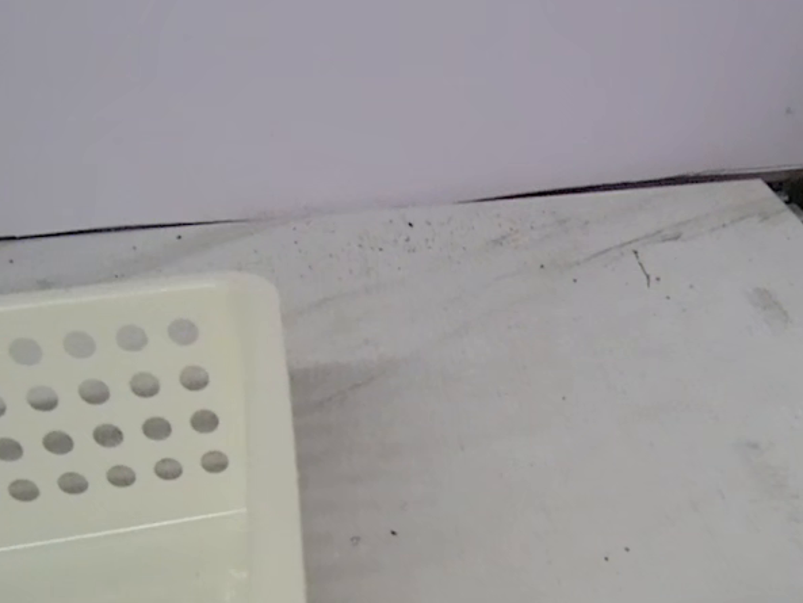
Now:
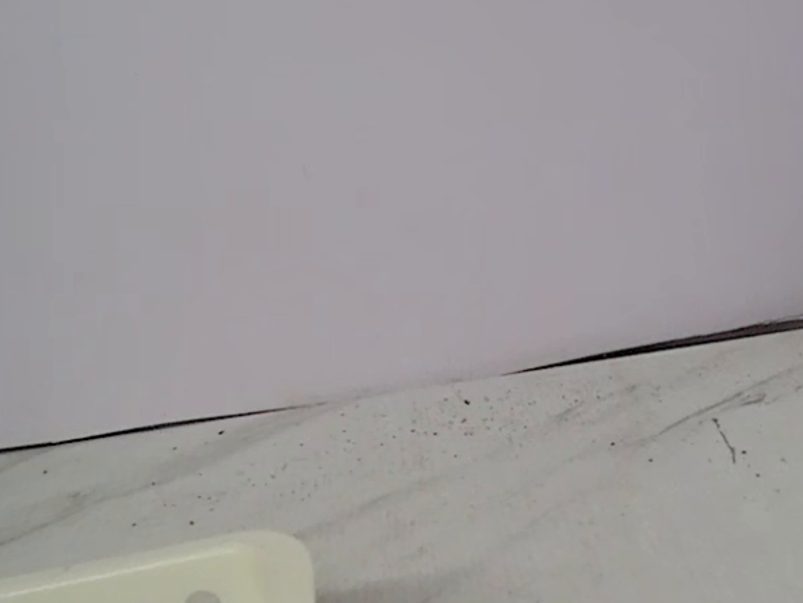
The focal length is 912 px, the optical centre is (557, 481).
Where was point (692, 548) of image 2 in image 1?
[605, 350]
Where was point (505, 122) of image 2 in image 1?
out of view
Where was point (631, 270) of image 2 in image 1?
[567, 112]
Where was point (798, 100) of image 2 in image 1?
out of view
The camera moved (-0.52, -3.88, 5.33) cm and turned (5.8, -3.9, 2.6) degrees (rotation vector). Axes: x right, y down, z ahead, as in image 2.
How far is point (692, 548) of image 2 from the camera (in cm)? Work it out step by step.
In image 1: (605, 350)
Lens distortion: small, but non-square pixels can throw off triangulation
Depth by eye ≈ 35.5 cm
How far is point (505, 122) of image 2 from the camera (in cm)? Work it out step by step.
In image 1: out of view, so can't triangulate
Depth by eye ≈ 42.3 cm
